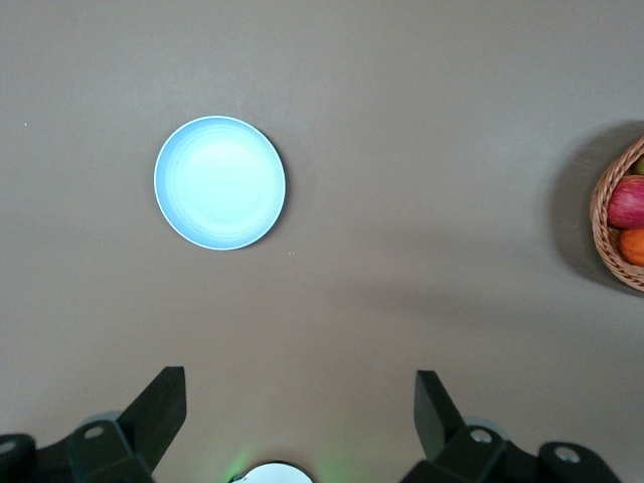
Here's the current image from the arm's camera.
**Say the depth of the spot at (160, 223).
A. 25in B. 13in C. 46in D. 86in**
A

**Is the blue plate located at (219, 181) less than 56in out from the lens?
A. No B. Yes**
B

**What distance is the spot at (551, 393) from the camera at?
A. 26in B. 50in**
A

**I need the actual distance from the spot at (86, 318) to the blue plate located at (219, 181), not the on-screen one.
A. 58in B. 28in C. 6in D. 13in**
D

